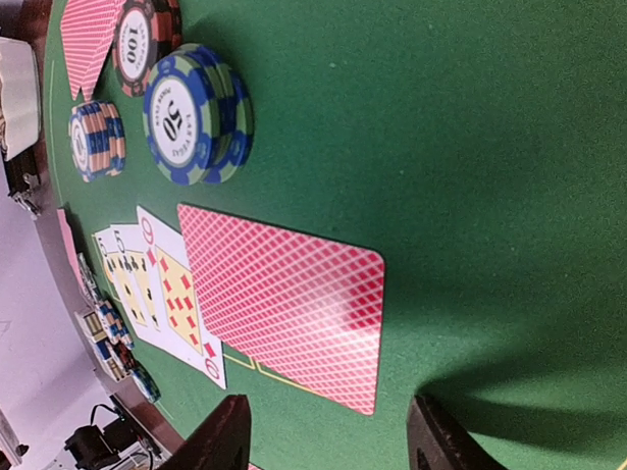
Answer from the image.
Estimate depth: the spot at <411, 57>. Seen from the camera, the spot at <411, 57> lies at a depth of 6.1 cm.
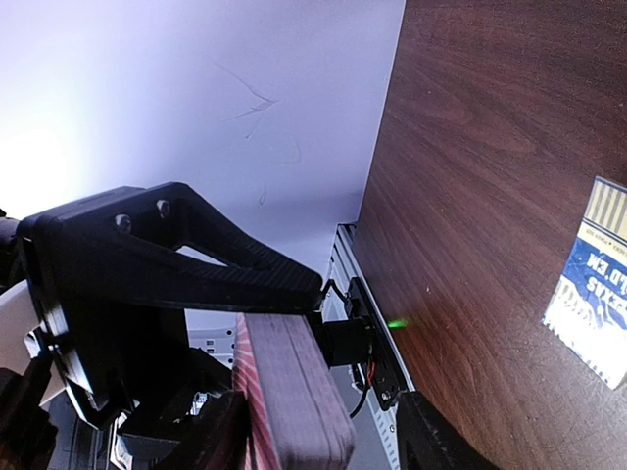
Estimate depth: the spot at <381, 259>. Seen from the camera, the spot at <381, 259> lies at a depth of 42.8 cm.
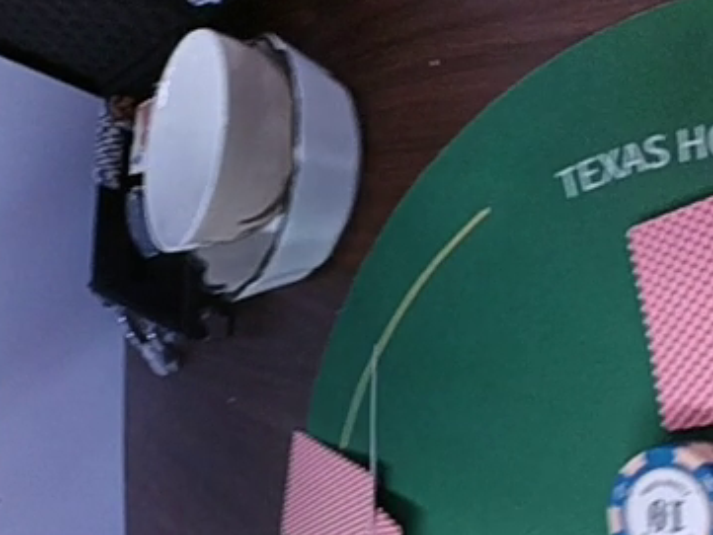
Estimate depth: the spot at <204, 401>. Seen from the camera, the spot at <204, 401> lies at a depth of 48.2 cm.
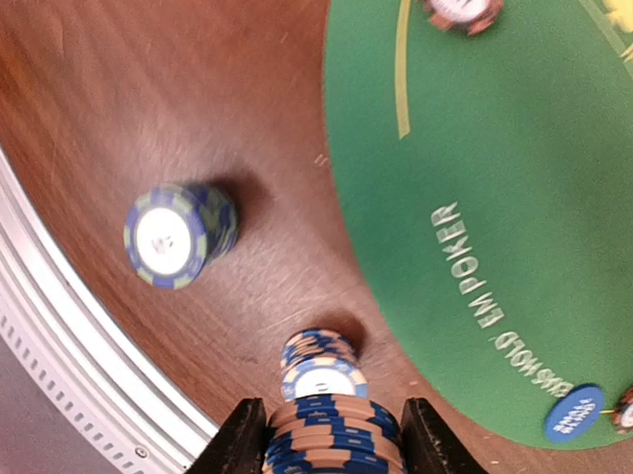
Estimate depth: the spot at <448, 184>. Seen from the camera, the spot at <448, 184> lies at a depth of 15.9 cm.
